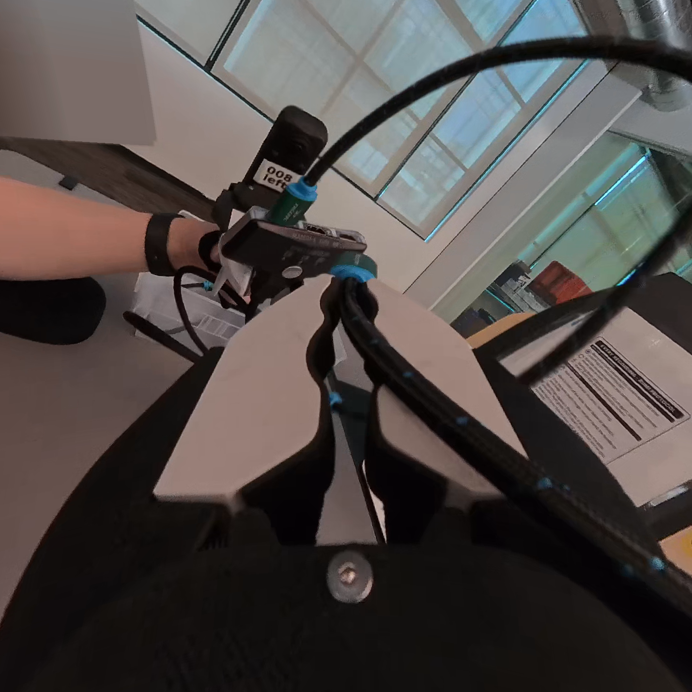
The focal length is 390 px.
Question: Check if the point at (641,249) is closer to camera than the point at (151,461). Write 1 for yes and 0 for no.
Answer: 0

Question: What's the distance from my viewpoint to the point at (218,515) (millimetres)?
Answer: 66

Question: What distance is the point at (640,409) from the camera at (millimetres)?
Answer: 432

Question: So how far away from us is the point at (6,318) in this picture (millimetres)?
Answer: 394

